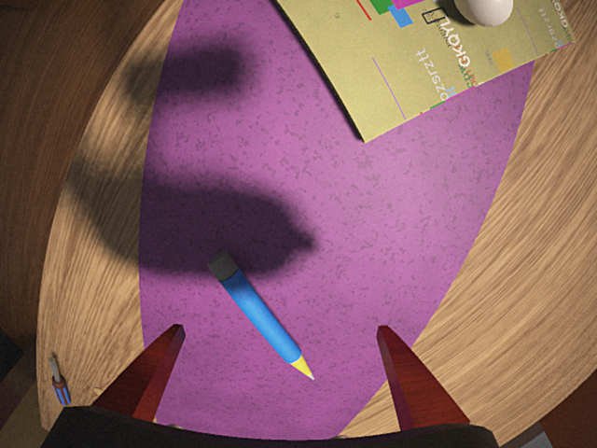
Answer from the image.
The z-distance from the camera to the screwdriver at pixel <60, 384> is 9 inches.
From the viewpoint of this photo, the marker at pixel <256, 310> is 6 inches away.
Looking through the camera, the point at <89, 281> is about 7 inches away.
Comparing how far the point at <23, 133> and the point at <480, 296> are from the camera, the farther is the point at <23, 133>.
The point at <533, 318> is at a depth of 7 inches.
The z-distance from the camera to the point at <554, 188> is 6 inches.
The nearer to the camera, of the point at <242, 165> and the point at <91, 74>, is the point at <242, 165>.
